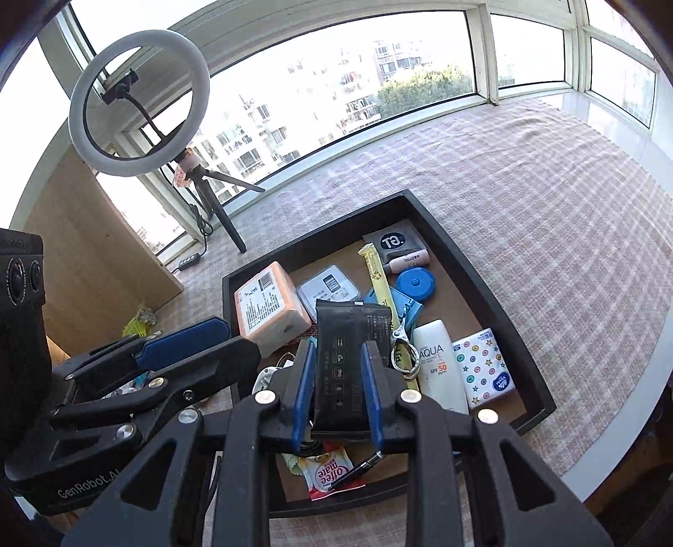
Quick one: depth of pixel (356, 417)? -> Around 11.8 cm.
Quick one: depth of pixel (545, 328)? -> Around 23.7 cm.
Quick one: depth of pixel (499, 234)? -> Around 32.6 cm.
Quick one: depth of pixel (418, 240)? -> Around 35.4 cm.
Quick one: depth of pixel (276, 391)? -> Around 8.5 cm.
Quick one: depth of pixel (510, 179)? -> Around 37.3 cm.
